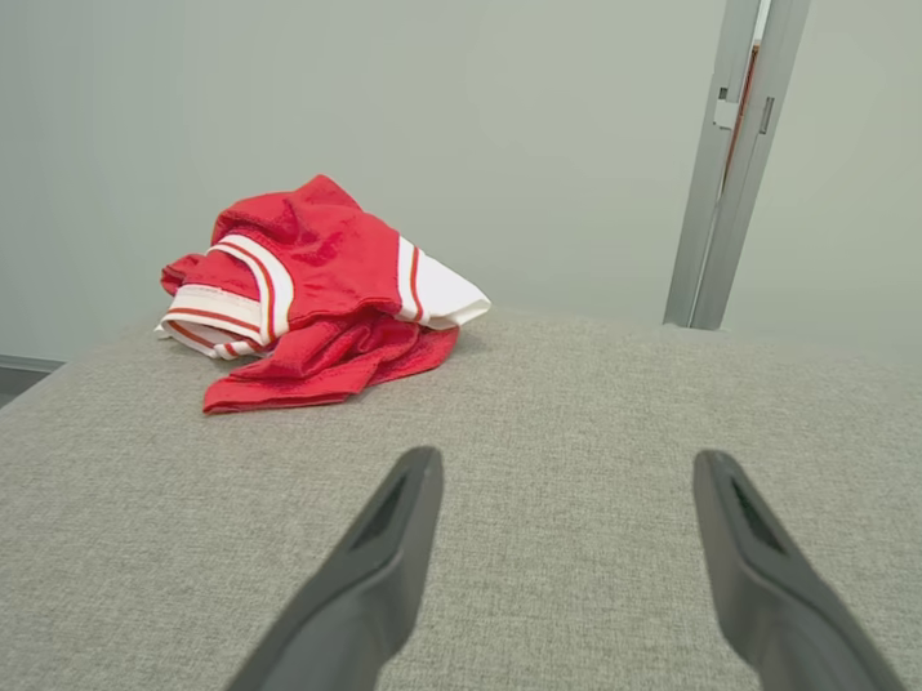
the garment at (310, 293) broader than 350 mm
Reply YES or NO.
NO
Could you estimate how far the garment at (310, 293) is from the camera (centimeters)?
34.7 cm
